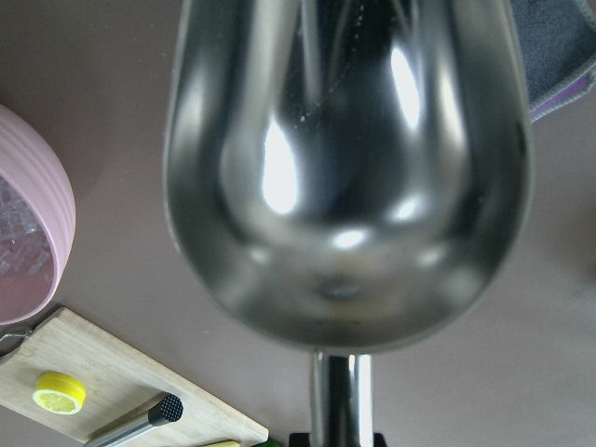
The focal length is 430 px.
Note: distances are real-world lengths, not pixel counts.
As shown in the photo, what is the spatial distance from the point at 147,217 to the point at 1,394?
381 millimetres

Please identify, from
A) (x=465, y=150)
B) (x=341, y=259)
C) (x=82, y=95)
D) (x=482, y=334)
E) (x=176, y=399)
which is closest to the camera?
(x=341, y=259)

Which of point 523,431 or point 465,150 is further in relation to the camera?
point 523,431

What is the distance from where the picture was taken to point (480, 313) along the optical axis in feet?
1.44

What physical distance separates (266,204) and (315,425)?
0.07m

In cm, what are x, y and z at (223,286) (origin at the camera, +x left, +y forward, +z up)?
(2.6, 14.5, -2.2)

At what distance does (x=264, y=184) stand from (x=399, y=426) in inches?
21.30

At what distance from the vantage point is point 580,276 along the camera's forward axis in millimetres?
400

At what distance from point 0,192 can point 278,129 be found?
288 millimetres

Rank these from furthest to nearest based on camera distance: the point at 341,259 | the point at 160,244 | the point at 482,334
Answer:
the point at 482,334 → the point at 160,244 → the point at 341,259

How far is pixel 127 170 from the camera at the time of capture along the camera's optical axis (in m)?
0.36

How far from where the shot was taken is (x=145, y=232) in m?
0.40

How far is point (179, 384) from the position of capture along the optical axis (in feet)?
1.75

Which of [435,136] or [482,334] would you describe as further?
[482,334]

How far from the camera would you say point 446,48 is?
6.78 inches

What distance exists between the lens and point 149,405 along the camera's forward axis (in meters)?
0.56

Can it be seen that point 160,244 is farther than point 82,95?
Yes

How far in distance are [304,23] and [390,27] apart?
33mm

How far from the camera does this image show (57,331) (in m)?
0.47

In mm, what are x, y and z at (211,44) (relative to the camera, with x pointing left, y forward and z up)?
(32, 159, 66)

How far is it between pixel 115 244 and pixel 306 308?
13.00 inches

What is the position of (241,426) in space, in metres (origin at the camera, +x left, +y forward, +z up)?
(0.077, 0.579, -0.276)

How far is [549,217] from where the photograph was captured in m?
0.36
